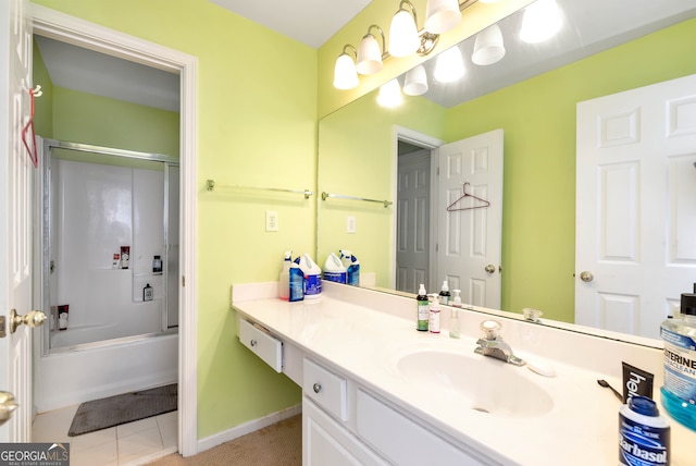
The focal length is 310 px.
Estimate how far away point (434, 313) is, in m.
1.156
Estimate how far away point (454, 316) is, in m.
1.130
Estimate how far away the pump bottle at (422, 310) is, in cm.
118.8
